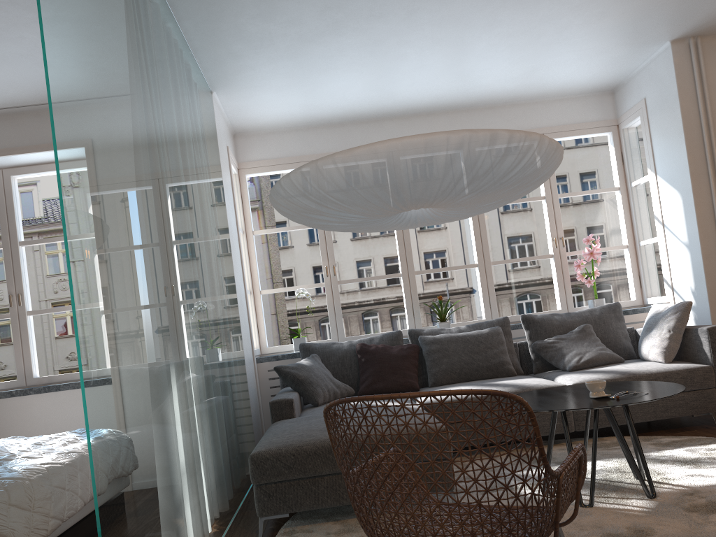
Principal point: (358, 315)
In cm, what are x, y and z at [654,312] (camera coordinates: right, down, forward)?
(214, -2, 448)

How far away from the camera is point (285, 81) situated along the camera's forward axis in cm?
450

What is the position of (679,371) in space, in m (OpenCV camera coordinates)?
(2.08, 0.37, 4.00)

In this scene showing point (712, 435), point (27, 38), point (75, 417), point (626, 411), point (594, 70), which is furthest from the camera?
point (594, 70)

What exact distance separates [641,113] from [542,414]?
2897 millimetres

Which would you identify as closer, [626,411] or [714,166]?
[626,411]

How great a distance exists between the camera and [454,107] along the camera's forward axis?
551cm

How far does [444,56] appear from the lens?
174 inches

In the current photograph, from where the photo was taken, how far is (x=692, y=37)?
4643 millimetres

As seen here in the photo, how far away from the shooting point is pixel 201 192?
3608 mm

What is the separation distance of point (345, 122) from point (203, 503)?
12.5ft

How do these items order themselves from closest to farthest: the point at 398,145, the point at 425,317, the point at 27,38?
the point at 398,145, the point at 27,38, the point at 425,317

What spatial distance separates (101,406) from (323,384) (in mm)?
2729

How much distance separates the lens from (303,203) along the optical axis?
9.29 ft

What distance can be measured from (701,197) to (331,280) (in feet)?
9.81

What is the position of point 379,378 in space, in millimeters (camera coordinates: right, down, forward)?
(157, 468, 4551)

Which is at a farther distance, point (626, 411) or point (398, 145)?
point (626, 411)

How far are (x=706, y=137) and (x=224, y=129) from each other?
369 cm

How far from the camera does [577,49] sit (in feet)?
15.1

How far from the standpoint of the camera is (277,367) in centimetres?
437

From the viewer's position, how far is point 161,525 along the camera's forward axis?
2092 mm

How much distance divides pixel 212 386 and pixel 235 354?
34.9 inches

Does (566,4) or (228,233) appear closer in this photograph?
(566,4)
